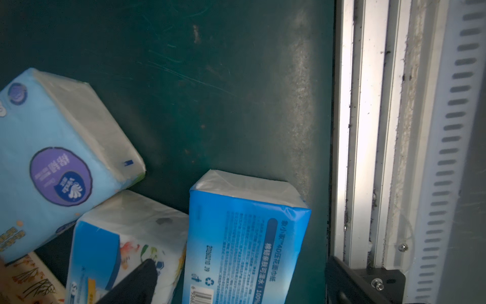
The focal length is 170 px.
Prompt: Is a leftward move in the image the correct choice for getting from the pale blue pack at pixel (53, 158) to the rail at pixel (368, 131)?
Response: no

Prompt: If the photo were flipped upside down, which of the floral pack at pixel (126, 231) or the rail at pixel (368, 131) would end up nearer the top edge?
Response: the floral pack

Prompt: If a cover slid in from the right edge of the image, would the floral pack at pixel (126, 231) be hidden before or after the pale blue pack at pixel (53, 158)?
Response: before

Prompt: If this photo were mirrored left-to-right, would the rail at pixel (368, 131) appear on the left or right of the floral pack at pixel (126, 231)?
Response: left

